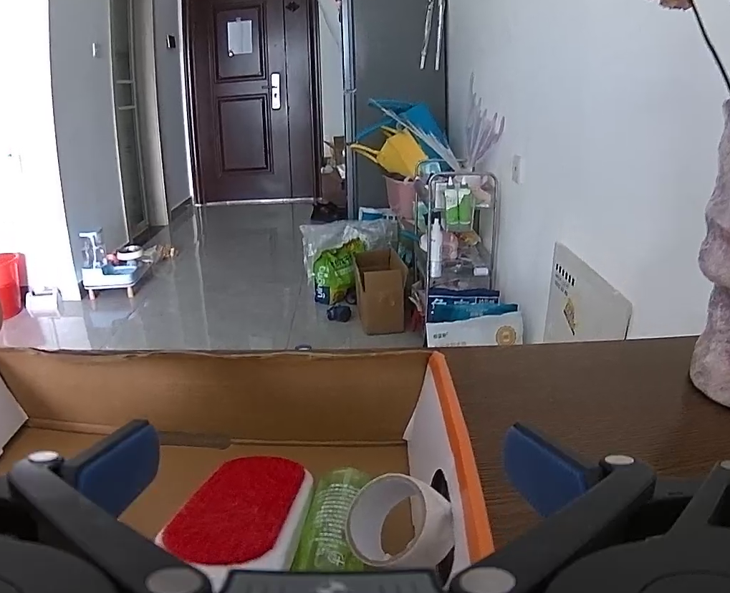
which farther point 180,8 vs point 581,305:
point 180,8
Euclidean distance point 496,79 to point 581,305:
1.05 metres
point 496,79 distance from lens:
1.83 metres
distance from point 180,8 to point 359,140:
2.57 metres
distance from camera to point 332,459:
0.33 metres
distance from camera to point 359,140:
2.73 metres
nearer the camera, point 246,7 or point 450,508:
point 450,508
